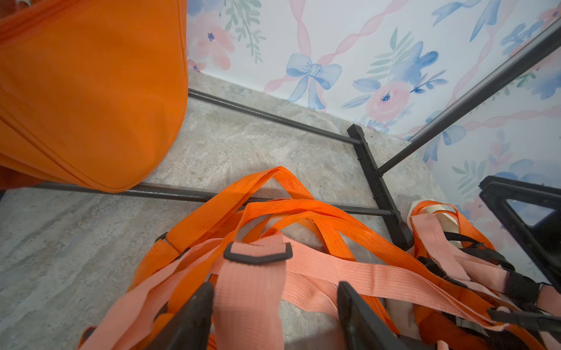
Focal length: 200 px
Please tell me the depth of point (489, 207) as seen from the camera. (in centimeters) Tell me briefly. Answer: Its depth is about 17.3 centimeters.
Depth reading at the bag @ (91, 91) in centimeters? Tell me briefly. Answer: I'd estimate 18.1 centimeters.
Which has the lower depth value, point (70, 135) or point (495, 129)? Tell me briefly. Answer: It looks like point (70, 135) is nearer.
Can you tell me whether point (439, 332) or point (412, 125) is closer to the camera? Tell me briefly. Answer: Pretty sure it's point (439, 332).
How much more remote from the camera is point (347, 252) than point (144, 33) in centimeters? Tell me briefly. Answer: Roughly 7.6 centimeters farther from the camera.
